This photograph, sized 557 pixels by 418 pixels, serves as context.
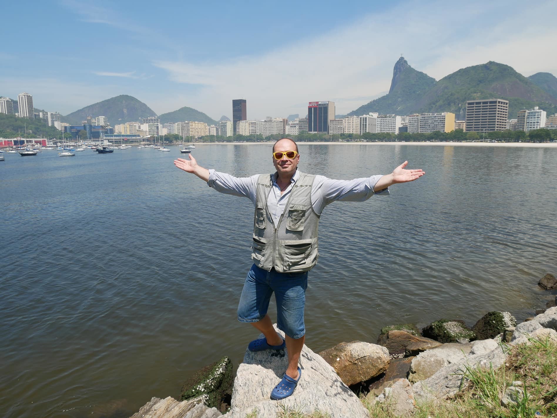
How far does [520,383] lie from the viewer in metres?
4.02

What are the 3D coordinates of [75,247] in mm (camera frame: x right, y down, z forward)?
(-10795, 2043, 19094)

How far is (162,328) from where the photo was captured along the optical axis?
11000 millimetres

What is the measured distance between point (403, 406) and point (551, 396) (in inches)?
67.7

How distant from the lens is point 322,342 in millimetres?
10312

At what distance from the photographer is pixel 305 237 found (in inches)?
173

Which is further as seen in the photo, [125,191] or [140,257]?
[125,191]

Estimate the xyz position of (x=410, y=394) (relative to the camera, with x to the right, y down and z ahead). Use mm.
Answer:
(1893, 2662, 5125)

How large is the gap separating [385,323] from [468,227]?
13881mm

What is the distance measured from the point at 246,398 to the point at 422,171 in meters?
3.86

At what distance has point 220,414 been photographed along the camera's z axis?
214 inches

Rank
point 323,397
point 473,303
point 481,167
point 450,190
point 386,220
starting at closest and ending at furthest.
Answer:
point 323,397 < point 473,303 < point 386,220 < point 450,190 < point 481,167

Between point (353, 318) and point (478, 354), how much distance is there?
5252mm

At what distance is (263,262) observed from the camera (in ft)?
14.5

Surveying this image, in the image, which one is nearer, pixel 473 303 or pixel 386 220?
pixel 473 303

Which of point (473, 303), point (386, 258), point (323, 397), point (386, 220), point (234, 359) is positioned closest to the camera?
point (323, 397)

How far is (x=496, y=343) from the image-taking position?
24.1 ft

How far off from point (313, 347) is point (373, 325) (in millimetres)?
2344

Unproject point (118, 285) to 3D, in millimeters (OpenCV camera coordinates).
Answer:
(-6290, 3015, 14062)

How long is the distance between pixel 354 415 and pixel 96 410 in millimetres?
6111

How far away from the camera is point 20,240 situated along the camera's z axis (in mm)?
20375

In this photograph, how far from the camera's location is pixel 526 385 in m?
4.04

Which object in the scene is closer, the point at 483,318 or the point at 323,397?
the point at 323,397
